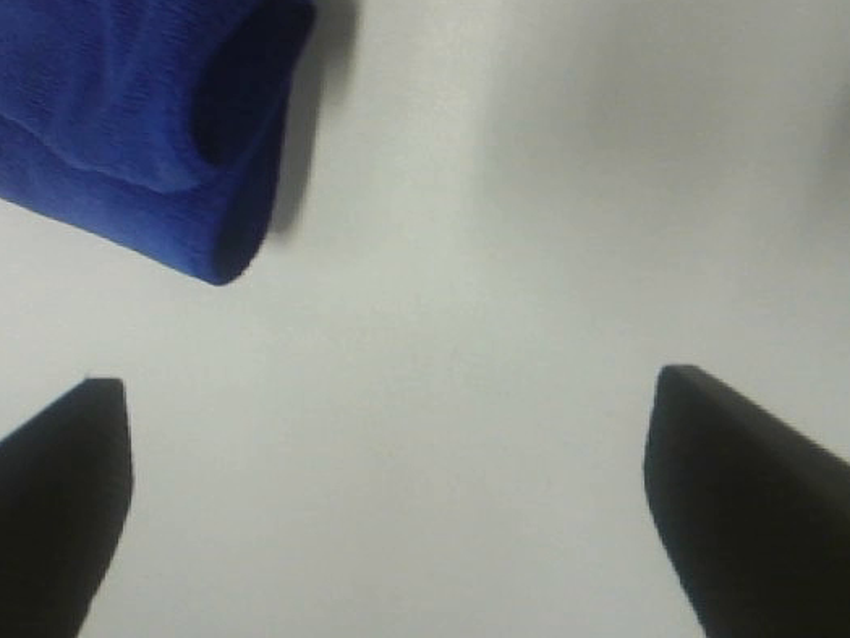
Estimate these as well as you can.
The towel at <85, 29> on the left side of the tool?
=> yes
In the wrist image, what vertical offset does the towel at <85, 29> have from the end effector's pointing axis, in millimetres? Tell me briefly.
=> Go 48 mm up.
